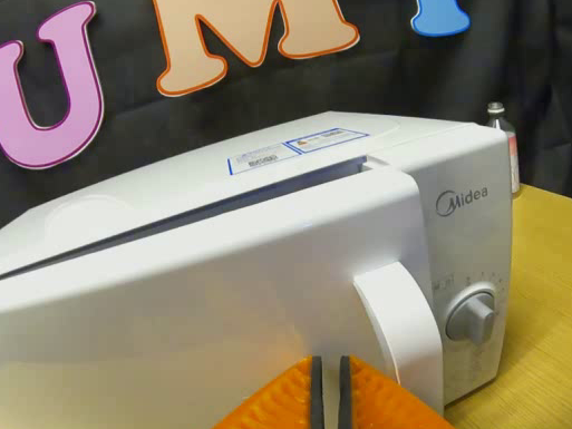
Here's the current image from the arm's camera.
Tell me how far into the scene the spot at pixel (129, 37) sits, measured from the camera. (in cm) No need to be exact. about 46 cm
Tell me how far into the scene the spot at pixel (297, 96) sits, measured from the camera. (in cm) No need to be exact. about 54 cm
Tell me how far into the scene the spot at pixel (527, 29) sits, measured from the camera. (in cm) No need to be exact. about 55 cm
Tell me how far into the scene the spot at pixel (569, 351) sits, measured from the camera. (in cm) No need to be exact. about 21 cm
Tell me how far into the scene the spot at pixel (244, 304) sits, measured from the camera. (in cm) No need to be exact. about 12 cm
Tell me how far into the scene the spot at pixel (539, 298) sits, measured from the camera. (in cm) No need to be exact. about 29 cm
